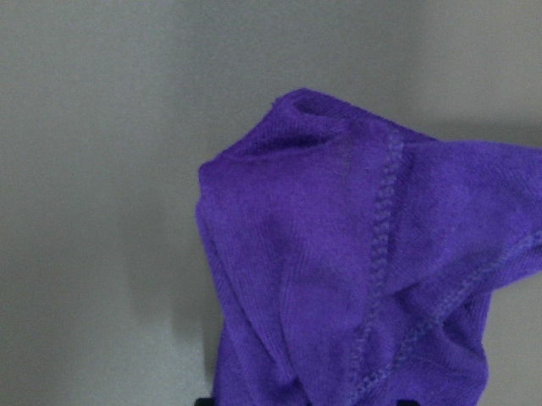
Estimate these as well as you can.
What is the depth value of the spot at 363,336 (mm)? 135
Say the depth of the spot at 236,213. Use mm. 125
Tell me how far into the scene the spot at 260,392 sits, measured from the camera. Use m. 0.145
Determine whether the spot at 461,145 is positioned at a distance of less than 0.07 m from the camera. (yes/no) no
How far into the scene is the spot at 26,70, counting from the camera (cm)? 13.9
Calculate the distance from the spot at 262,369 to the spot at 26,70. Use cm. 13.7
